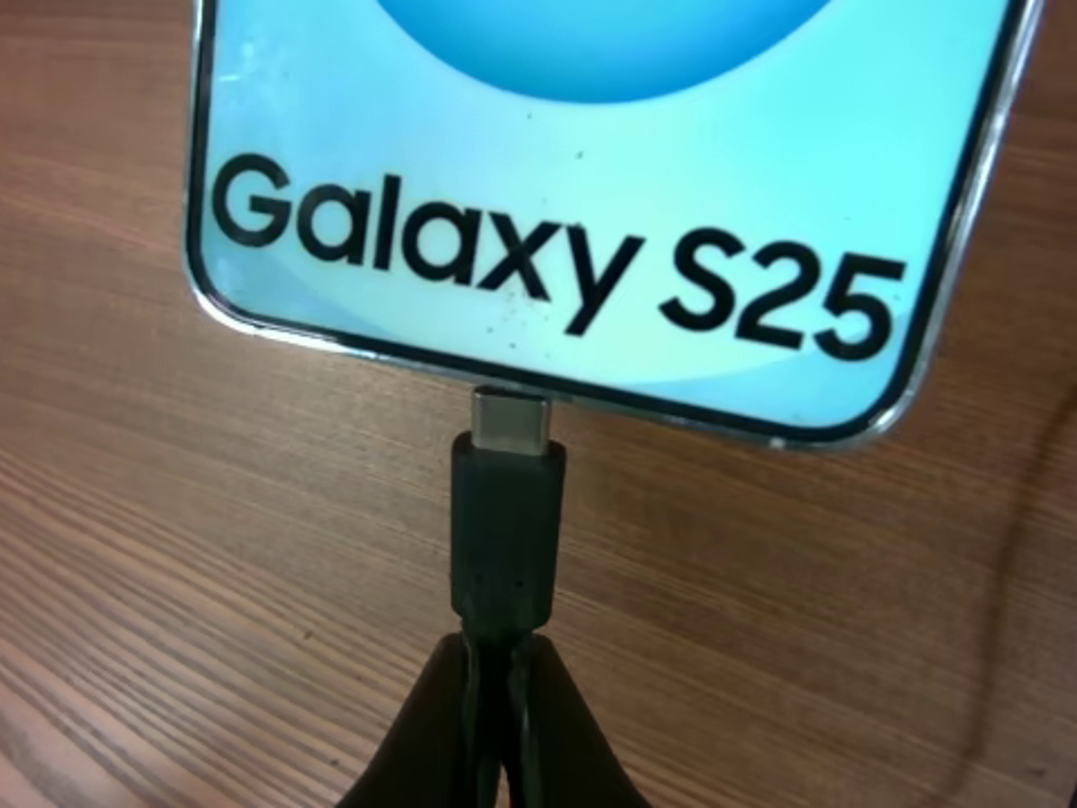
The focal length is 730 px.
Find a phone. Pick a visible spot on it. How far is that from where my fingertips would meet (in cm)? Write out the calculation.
Where the fingertips would meet: at (496, 669), depth ≈ 9.5 cm
Phone: at (618, 203), depth ≈ 6.6 cm
Ahead = object depth - fingertip depth = 6.6 - 9.5 = -2.9 cm
Right of the fingertips ≈ 1.1 cm
Down from the fingertips ≈ -5.3 cm
Straight-line distance = sqrt(ahead^2 + right^2 + down^2) = sqrt((-2.9)^2 + 1.1^2 + (-5.3)^2) = 6.1 cm
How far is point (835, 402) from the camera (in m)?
0.06
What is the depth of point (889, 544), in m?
0.26
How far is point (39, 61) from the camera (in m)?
0.44
